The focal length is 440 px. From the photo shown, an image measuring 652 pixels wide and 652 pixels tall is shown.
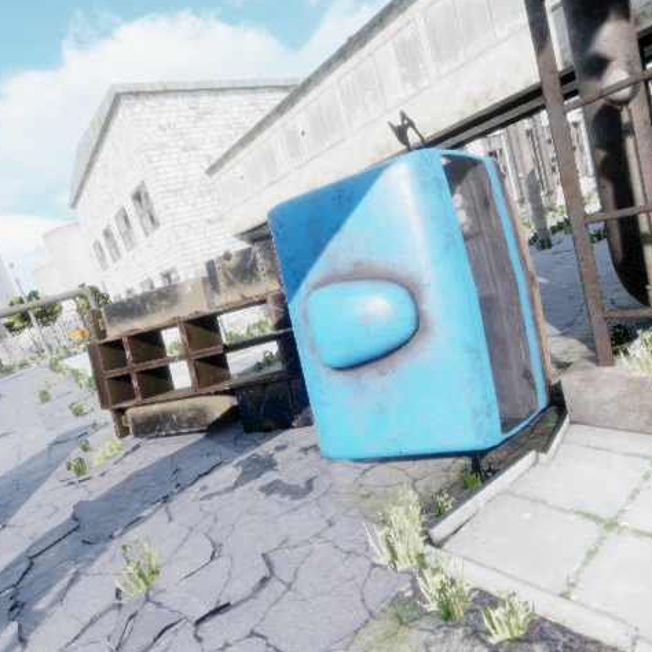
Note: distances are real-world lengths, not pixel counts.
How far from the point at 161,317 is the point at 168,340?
59.7ft

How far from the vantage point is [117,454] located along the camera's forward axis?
8873mm

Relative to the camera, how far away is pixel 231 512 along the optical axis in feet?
17.7

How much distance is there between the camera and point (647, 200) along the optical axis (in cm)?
438

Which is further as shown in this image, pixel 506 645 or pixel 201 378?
pixel 201 378

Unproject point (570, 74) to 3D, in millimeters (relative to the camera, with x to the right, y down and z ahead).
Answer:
(4726, -4862, 8465)

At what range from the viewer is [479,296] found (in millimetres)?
4886

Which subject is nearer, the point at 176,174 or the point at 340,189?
the point at 340,189

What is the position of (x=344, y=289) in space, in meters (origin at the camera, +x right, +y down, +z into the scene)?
(0.17, -0.33, 4.03)

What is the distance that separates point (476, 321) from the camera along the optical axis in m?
4.05

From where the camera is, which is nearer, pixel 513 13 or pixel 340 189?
pixel 340 189

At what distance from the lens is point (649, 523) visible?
10.9 ft

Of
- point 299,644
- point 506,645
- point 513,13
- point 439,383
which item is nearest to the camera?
point 506,645

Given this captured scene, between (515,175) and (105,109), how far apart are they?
94.3 feet

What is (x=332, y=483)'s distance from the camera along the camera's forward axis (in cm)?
532

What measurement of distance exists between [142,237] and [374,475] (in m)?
21.1

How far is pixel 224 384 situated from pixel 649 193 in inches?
262

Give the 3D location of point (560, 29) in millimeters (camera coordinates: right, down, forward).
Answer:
(4204, -5318, 7843)

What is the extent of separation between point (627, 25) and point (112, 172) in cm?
2375

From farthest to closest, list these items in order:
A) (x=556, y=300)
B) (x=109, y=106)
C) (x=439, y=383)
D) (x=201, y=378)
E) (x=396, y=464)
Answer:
(x=109, y=106)
(x=556, y=300)
(x=201, y=378)
(x=396, y=464)
(x=439, y=383)

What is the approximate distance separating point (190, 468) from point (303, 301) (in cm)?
411

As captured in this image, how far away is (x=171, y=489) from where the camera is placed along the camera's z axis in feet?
20.9

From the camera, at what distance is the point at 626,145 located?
432cm
